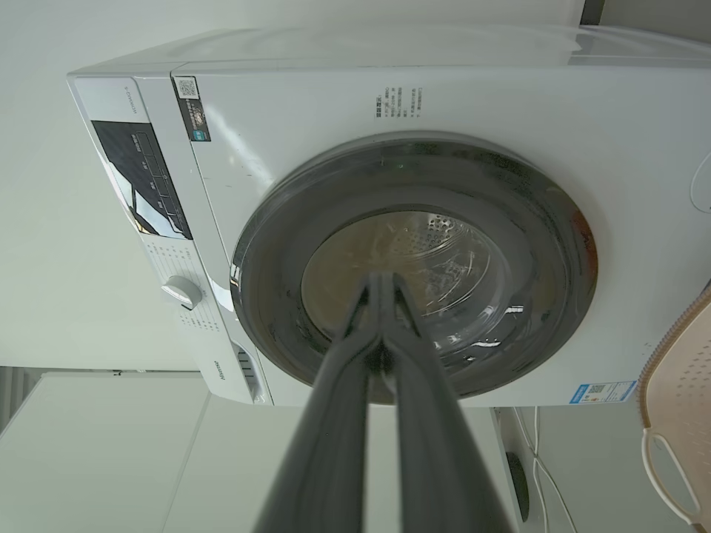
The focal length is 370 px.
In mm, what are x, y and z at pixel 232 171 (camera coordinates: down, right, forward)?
(-110, -141, 427)

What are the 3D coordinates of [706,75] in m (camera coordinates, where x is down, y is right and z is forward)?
(-0.194, 0.354, 0.334)

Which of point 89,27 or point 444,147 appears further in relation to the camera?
point 89,27

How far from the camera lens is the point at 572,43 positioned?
1.522ft

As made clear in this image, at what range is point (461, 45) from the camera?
45.0cm

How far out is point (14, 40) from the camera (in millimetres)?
844

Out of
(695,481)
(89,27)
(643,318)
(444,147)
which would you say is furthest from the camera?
(89,27)

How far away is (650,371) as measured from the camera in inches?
18.63

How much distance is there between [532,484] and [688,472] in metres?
0.930

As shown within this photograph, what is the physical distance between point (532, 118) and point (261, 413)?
1.330 m

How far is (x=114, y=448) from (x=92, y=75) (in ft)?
4.519

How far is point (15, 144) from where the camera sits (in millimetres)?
995

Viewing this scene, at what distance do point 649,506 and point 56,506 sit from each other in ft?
5.391

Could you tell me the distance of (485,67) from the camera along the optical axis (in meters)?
0.345

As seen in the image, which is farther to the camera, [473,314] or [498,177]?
[473,314]

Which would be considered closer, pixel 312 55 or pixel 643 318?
pixel 312 55

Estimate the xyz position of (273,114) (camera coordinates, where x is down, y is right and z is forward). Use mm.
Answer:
(-158, -86, 383)

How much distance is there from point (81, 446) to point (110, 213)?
2.819 feet

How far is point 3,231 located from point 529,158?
151.2 centimetres

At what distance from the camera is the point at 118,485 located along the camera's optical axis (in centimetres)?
121.1

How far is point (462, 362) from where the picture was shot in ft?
1.981

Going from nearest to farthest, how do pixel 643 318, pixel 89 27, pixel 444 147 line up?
pixel 444 147, pixel 643 318, pixel 89 27

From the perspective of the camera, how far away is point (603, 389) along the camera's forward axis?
2.189 ft
